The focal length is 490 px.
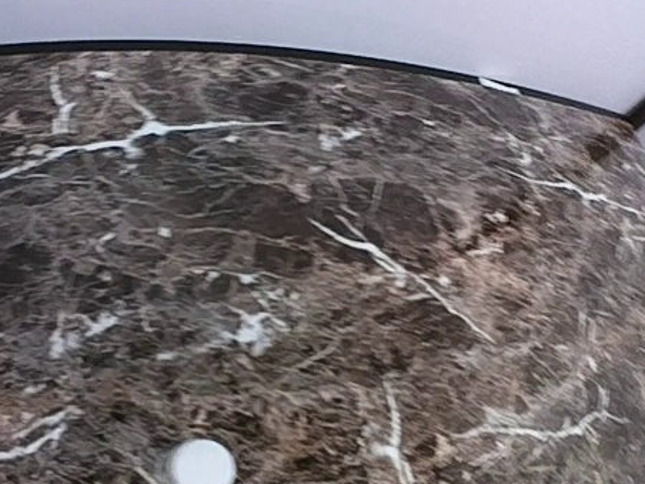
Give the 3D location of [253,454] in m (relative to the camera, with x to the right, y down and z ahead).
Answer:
(-0.038, 0.121, 0.259)

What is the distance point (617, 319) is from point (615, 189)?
204 mm

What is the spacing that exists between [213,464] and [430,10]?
447mm

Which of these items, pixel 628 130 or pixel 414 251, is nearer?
pixel 414 251

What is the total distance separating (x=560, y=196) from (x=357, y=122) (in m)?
0.25

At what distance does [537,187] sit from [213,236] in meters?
0.35

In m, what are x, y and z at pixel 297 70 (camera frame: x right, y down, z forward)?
(-0.020, -0.152, 0.417)

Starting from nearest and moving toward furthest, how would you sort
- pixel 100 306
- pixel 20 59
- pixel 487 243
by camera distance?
1. pixel 100 306
2. pixel 20 59
3. pixel 487 243

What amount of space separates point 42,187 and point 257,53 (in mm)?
223

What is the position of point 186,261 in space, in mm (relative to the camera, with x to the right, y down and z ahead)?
(-85, 12, 297)

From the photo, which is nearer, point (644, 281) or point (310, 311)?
point (310, 311)

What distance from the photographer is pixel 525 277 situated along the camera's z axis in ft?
1.36

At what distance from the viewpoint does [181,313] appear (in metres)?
0.28

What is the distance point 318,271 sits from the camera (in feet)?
1.09

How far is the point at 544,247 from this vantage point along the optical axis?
44.3 cm

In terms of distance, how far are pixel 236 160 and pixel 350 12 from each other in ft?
0.65

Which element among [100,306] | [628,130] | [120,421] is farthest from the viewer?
[628,130]

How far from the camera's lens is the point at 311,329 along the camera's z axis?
310mm

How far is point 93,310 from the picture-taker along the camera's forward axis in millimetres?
259

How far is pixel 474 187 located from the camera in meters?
0.44

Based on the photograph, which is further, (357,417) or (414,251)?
(414,251)

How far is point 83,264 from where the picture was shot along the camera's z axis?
0.881ft

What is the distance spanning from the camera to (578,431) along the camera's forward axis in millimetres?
364
